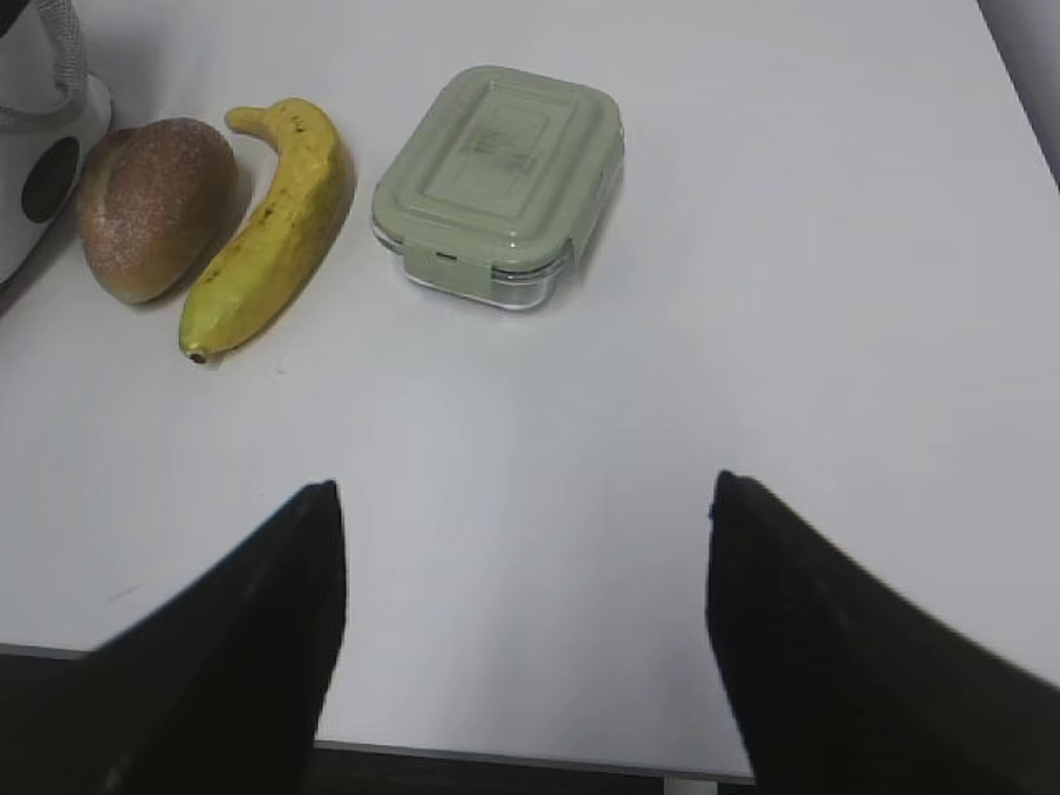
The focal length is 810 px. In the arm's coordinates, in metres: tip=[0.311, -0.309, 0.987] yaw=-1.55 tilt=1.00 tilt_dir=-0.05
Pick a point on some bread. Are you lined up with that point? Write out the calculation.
Bread: at (159, 181)
Spot straight below the gripper: (459, 759)
Offset right in the image ~ -0.156 m
Offset up in the image ~ 0.258 m
Image right, in the arm's axes = (cos(yaw), sin(yaw)) = (cos(-1.55), sin(-1.55)) = (0.021, -1.000)
Image up, in the arm's axes = (-sin(yaw), cos(yaw)) = (1.000, 0.021)
Move = offset right * image right + offset up * image up = -0.156 * (0.021, -1.000) + 0.258 * (1.000, 0.021) = (0.255, 0.161) m
Target = tip + move = (0.311, -0.309) + (0.255, 0.161) = (0.566, -0.148) m
Distance to move = sqrt(0.255**2 + 0.161**2) = 0.302 m
Lined up (within 0.02 m)? 0.302 >= 0.02, so no
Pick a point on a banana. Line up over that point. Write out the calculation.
Banana: at (259, 272)
Spot straight below the gripper: (459, 759)
Offset right in the image ~ -0.105 m
Offset up in the image ~ 0.220 m
Image right, in the arm's axes = (cos(yaw), sin(yaw)) = (cos(-1.55), sin(-1.55)) = (0.021, -1.000)
Image up, in the arm's axes = (-sin(yaw), cos(yaw)) = (1.000, 0.021)
Move = offset right * image right + offset up * image up = -0.105 * (0.021, -1.000) + 0.220 * (1.000, 0.021) = (0.218, 0.110) m
Target = tip + move = (0.311, -0.309) + (0.218, 0.110) = (0.529, -0.199) m
Distance to move = sqrt(0.218**2 + 0.110**2) = 0.244 m
Lined up already (within 0.02 m)? 0.244 >= 0.02, so no
